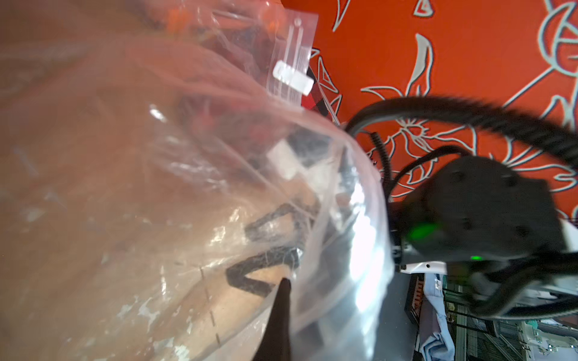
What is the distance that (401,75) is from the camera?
0.505 meters

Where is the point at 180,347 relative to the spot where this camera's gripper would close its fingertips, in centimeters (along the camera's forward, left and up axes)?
(16.9, 14.7, -16.1)

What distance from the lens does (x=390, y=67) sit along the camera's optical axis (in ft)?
1.665

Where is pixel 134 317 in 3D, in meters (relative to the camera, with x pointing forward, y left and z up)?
(0.242, 0.189, -0.160)

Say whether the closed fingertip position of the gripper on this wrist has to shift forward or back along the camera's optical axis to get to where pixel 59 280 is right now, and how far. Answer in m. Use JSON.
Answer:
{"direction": "forward", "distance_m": 0.116}

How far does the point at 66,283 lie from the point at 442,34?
70.3 centimetres

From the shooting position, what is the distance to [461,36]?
1.338 feet

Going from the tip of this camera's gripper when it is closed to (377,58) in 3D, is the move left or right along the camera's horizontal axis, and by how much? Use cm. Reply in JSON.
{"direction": "right", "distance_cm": 21.7}

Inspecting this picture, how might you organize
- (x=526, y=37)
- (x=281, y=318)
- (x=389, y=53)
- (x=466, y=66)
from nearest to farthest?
1. (x=281, y=318)
2. (x=526, y=37)
3. (x=466, y=66)
4. (x=389, y=53)

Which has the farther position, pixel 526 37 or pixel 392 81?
pixel 392 81

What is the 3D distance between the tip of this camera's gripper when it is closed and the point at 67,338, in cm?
27.8

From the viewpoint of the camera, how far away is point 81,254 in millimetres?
224

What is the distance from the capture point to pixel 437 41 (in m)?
0.432

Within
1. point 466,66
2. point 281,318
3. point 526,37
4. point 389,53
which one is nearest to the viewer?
point 281,318

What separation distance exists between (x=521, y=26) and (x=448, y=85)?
12.9cm

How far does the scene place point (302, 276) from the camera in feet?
0.332

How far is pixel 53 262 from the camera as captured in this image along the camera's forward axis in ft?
0.691

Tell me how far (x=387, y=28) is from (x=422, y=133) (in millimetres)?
263

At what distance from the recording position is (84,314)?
21.8cm

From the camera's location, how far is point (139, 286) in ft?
0.823

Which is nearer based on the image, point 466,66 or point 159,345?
point 159,345

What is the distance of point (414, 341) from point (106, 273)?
83.5 cm

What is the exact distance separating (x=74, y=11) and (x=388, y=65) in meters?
0.578

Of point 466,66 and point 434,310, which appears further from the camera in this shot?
point 434,310

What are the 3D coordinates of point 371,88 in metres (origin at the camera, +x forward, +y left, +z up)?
(0.558, -0.219, 0.223)

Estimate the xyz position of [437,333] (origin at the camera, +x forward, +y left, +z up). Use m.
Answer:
(0.555, -0.398, -0.408)

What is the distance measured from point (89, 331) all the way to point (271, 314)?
0.913 feet
